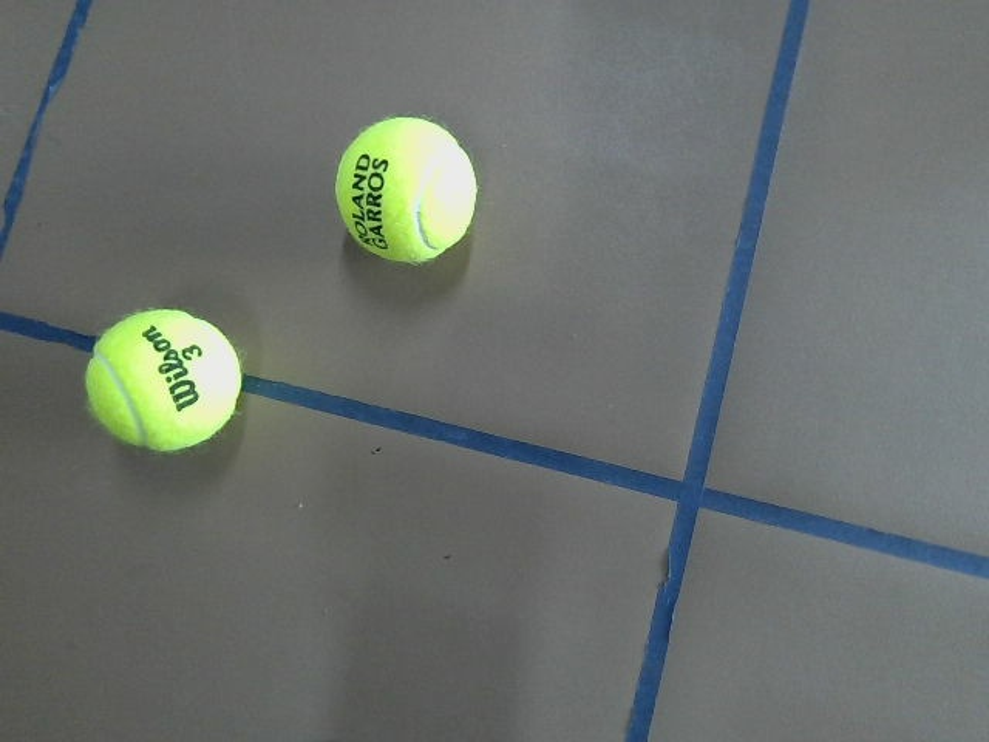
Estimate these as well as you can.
| required jaw opening for the tennis ball at [407, 186] | 0.064 m |
| the tennis ball at [407, 186] z distance from camera | 0.317 m |
